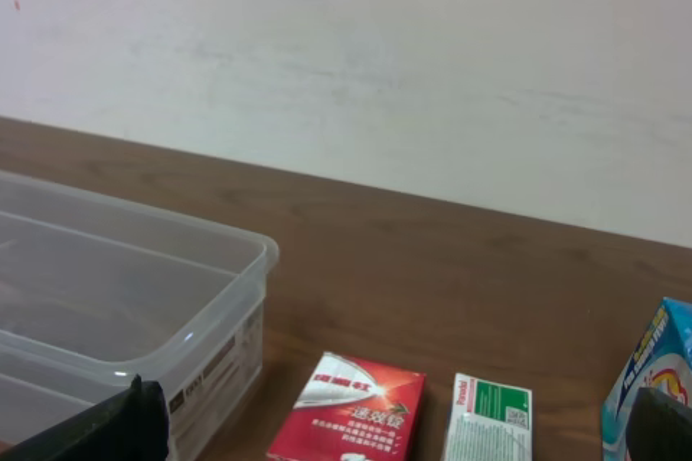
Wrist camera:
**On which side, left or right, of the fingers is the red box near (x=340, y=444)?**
Left

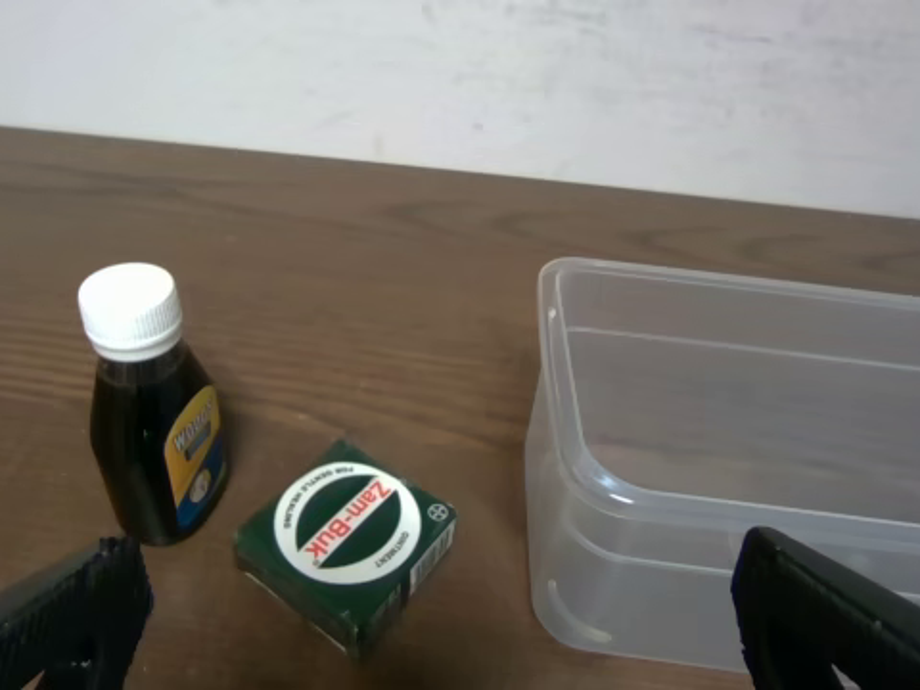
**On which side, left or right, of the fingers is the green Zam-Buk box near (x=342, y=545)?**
Left

